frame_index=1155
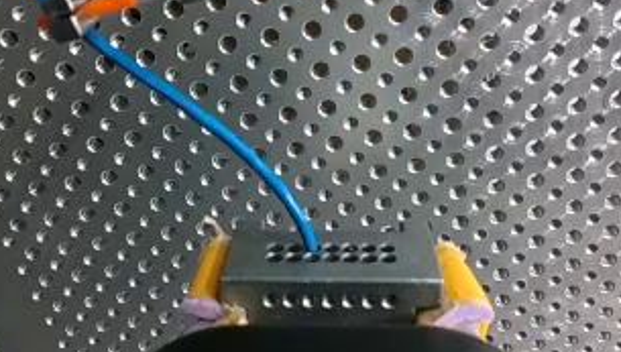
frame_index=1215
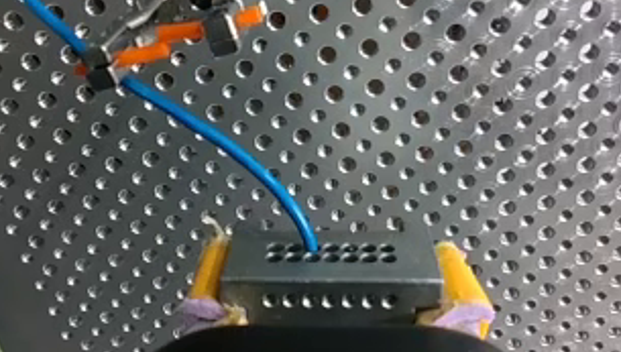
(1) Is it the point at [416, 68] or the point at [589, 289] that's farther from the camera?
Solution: the point at [589, 289]
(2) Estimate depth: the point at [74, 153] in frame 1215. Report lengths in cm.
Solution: about 32.0 cm
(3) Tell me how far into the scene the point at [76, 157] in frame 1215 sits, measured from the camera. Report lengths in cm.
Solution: about 32.2 cm
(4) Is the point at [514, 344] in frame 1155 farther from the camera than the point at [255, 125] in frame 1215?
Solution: yep
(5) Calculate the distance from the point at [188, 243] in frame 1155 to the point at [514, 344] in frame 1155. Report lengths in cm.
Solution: about 20.9 cm
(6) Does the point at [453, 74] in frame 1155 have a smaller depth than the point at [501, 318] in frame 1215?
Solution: yep
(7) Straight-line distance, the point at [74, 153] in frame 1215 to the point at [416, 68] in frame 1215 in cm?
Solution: about 17.9 cm
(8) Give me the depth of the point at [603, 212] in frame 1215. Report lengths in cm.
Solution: about 32.8 cm
